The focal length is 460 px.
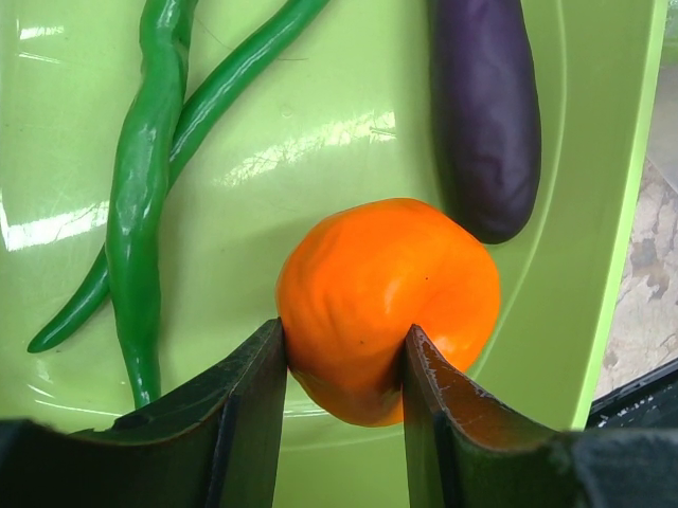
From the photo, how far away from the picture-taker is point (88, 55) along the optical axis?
0.642 ft

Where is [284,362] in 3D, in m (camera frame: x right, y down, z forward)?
(-0.016, 0.032, 0.136)

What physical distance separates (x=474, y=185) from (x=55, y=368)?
0.205 m

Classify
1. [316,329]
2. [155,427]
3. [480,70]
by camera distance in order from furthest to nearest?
[480,70] > [316,329] > [155,427]

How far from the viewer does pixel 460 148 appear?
8.42 inches

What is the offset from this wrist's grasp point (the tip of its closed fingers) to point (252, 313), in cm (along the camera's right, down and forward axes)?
(-4.5, 0.4, 7.9)

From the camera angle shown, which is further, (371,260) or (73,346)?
(73,346)

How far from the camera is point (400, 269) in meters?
0.137

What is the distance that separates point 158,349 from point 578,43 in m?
0.245

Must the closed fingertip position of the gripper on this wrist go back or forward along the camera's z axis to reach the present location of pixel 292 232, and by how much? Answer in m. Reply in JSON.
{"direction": "forward", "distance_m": 0.080}

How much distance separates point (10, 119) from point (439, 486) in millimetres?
212

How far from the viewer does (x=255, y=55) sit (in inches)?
8.01

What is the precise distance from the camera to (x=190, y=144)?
0.199 meters

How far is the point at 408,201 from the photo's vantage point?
161 millimetres

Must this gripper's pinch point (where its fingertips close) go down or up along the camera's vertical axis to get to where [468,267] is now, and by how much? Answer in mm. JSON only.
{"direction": "up", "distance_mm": 21}

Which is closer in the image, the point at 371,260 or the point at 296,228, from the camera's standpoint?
the point at 371,260

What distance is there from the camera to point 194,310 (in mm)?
219

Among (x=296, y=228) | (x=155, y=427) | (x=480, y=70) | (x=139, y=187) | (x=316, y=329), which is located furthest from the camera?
(x=296, y=228)

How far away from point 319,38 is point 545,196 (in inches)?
5.39

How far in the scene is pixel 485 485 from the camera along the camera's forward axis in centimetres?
4.8

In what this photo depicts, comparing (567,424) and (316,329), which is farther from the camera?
(567,424)

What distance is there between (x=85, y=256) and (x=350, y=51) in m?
0.155

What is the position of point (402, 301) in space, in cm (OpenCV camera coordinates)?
(1.9, 1.4, 13.5)

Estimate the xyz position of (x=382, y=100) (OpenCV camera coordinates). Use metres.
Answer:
(0.023, -0.079, 0.234)

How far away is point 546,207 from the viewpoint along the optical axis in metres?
0.226

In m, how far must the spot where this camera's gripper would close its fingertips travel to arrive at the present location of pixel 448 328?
0.034
